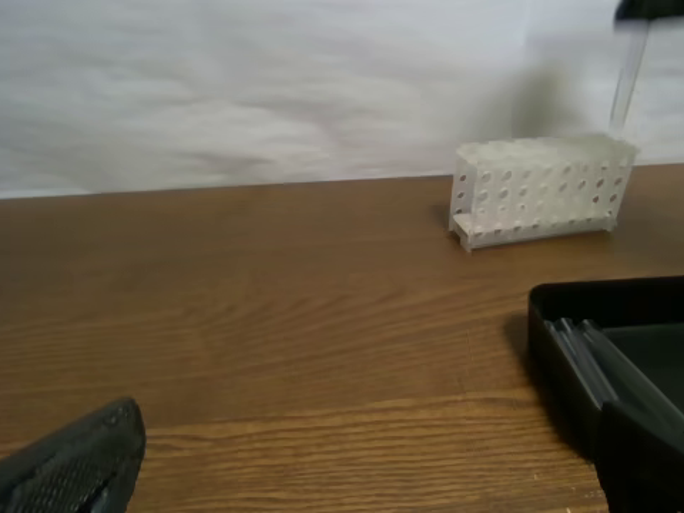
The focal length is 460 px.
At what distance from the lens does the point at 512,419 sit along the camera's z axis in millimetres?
294

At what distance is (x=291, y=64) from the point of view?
1.813 feet

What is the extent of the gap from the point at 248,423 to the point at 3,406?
0.558ft

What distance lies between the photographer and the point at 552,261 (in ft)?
1.48

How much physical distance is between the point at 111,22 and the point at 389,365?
47.6cm

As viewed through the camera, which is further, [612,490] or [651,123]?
[651,123]

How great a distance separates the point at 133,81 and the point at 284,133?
182 millimetres

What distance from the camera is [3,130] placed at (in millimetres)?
568

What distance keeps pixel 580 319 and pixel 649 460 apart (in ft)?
1.03

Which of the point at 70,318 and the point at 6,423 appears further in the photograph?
the point at 70,318

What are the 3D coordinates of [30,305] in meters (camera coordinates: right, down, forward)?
(-0.274, 0.043, 0.418)

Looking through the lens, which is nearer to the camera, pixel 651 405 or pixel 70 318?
pixel 651 405

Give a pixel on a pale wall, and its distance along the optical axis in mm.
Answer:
[204, 86], 558 mm

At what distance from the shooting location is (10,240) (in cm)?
51.9

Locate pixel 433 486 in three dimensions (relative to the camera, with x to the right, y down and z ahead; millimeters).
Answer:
(52, 130, 257)

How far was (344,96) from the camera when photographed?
576mm

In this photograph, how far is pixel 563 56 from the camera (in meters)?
0.57

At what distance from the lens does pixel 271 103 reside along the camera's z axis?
575 millimetres
